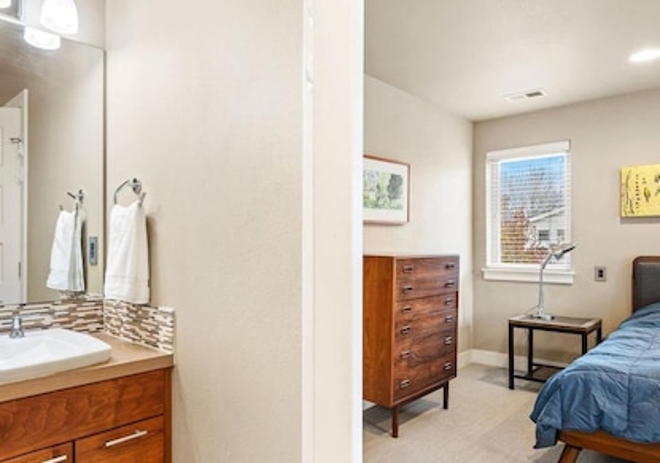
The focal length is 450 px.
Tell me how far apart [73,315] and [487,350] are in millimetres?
3961

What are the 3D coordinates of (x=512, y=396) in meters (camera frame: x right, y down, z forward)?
(1.43, 1.33, 3.68)

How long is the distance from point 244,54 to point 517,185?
150 inches

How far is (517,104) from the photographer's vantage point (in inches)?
165

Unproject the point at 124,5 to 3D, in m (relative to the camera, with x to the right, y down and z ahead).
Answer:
(-0.86, -0.93, 1.86)

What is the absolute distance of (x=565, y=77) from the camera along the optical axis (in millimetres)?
3559

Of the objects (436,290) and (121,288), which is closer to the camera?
(121,288)

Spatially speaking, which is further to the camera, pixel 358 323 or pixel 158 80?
pixel 158 80

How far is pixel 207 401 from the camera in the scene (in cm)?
141

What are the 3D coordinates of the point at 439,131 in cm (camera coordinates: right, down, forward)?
(95, -87, 423)

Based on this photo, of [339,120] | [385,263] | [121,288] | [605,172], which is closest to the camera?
[339,120]

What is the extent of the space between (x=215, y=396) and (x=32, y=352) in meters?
0.74

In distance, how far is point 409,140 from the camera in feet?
12.6

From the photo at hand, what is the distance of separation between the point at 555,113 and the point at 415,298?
242 centimetres

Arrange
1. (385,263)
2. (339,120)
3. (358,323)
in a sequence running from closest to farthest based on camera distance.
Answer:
1. (339,120)
2. (358,323)
3. (385,263)

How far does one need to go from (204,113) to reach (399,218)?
2370mm

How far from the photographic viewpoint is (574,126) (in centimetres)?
424

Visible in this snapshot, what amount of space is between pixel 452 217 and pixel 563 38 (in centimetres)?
185

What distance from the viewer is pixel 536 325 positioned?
12.6ft

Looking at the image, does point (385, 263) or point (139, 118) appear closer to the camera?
point (139, 118)

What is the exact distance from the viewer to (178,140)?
5.13ft

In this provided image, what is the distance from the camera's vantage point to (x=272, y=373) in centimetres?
126

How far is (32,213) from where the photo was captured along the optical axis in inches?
68.8
